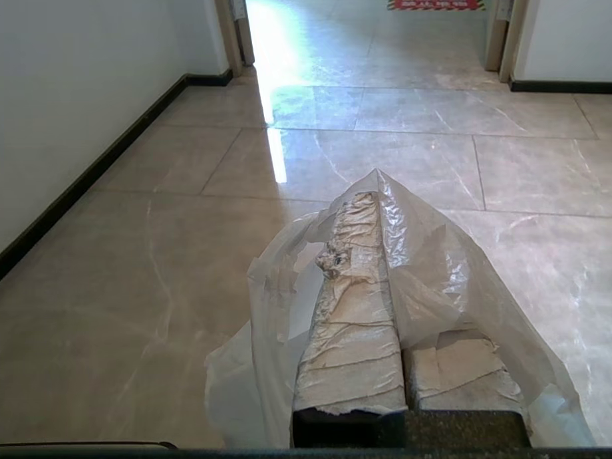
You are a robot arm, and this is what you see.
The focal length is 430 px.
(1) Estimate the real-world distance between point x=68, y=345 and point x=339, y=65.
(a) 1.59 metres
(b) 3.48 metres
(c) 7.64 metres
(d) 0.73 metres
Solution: a
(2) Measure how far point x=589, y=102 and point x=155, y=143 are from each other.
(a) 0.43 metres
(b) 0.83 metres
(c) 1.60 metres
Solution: c
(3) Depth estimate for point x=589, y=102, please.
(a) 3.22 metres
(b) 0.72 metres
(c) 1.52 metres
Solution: c
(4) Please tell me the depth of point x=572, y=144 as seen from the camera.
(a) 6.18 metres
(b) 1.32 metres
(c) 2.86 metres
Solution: b
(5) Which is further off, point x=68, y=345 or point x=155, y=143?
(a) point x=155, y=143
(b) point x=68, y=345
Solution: a
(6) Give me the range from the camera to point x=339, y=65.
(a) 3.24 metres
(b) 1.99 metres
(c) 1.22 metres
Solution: b
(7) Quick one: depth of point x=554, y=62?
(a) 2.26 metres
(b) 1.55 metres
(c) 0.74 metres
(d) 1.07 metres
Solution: b
